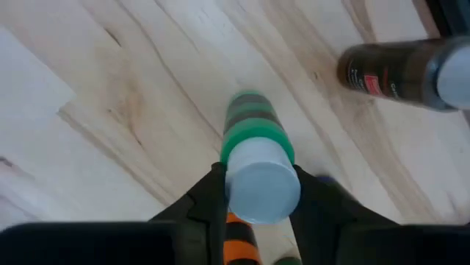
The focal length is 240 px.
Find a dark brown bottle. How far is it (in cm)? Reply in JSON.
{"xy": [412, 72], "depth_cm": 11.2}
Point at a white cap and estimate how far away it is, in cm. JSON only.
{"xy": [263, 183], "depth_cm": 8.2}
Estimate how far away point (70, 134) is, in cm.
16.6
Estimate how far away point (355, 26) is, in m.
0.168
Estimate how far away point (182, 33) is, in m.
0.156
